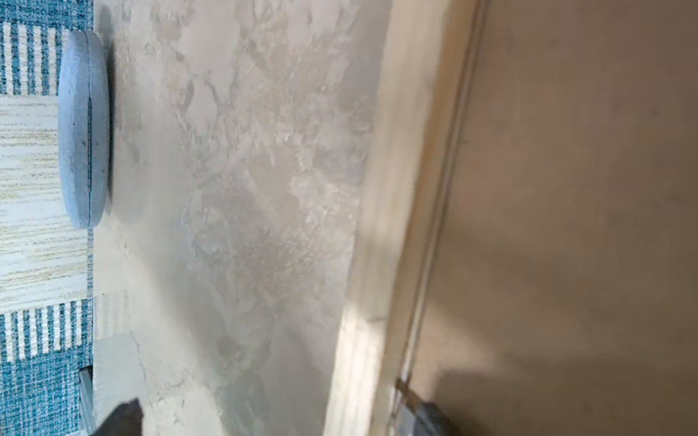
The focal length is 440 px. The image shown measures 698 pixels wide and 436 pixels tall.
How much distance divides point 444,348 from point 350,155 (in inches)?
2.17

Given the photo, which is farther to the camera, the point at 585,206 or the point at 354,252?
the point at 354,252

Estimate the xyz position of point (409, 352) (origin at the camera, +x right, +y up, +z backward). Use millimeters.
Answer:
(14, -31, -118)

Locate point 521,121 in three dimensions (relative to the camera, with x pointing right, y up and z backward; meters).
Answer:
(0.032, 0.018, -0.090)

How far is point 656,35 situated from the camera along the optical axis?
0.240 feet

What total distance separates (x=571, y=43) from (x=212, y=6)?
159 mm

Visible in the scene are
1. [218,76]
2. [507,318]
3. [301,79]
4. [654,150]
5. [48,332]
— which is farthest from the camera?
[48,332]

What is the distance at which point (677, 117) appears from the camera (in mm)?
74

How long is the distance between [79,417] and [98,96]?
51.1 centimetres

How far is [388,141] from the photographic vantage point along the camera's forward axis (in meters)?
0.11

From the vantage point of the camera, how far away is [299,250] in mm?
159

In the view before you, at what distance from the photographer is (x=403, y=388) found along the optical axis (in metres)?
0.12

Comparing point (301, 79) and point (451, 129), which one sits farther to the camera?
point (301, 79)

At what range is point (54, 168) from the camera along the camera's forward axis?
0.47m

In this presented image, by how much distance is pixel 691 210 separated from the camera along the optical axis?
75 mm

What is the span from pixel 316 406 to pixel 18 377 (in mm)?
579

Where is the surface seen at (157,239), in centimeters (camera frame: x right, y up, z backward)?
(-12.7, -1.3, -28.0)

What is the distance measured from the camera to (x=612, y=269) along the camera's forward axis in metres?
0.08

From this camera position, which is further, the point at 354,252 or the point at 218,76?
the point at 218,76

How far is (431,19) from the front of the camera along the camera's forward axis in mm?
94

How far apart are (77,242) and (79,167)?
0.23 metres

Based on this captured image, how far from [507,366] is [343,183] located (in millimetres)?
63

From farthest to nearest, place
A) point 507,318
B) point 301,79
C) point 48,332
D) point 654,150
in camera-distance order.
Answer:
point 48,332, point 301,79, point 507,318, point 654,150
